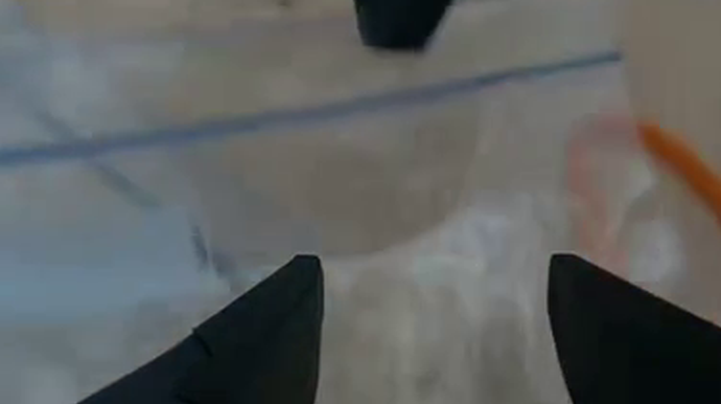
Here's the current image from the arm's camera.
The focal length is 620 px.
Q1. More than 10 cm between the camera and the surface at (213, 380)?
[a] No
[b] Yes
A1. [a]

Q2. So how far away from us is the surface at (503, 242) in this picture?
[a] 22.5 cm
[b] 15.2 cm
A2. [b]

Q3. Depth of the surface at (148, 10) minus depth of the surface at (698, 43)?
[a] 3.2 cm
[b] 0.4 cm
[c] 1.6 cm
[d] 0.8 cm
A3. [a]

